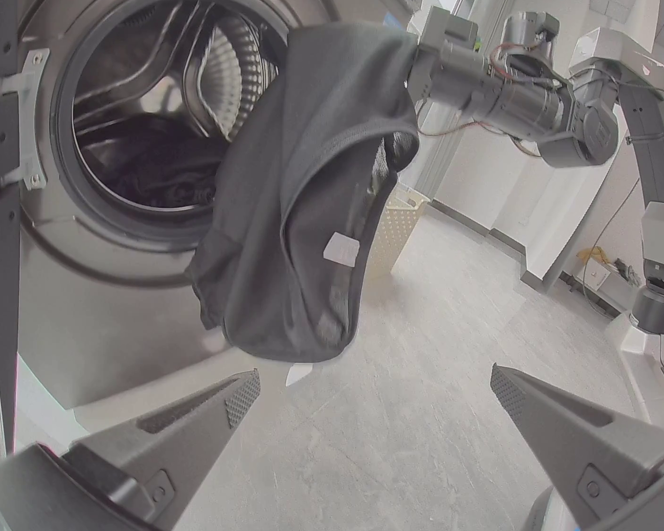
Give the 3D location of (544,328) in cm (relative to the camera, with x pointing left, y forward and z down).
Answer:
(-109.8, 98.3, 35.6)

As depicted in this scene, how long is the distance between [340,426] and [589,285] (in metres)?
2.64

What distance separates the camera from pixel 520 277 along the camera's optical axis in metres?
1.47

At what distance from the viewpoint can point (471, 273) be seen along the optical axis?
1.30 meters

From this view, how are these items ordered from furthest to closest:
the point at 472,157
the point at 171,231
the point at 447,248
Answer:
the point at 472,157 > the point at 447,248 > the point at 171,231

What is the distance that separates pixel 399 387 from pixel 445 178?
7.501 ft

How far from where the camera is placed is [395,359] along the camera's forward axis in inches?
25.30

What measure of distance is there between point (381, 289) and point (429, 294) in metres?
0.23

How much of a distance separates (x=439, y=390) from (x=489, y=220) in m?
2.15

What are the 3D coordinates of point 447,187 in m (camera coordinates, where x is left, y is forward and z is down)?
(-1.178, 2.264, -0.800)

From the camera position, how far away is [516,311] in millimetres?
1052

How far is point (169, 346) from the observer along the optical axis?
0.39 metres

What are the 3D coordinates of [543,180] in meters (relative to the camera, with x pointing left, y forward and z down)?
(-2.047, 1.764, -0.822)

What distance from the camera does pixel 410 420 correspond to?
1.622 ft

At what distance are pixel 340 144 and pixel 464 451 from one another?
65.9cm

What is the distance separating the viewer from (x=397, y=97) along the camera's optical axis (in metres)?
0.15

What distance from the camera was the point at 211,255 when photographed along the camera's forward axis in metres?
0.26

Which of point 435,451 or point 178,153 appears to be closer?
point 178,153

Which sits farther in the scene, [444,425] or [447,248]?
[447,248]

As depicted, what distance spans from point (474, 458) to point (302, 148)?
686mm

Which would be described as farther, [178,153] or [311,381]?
[311,381]

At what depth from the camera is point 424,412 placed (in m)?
0.52

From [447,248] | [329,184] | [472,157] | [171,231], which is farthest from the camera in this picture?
[472,157]
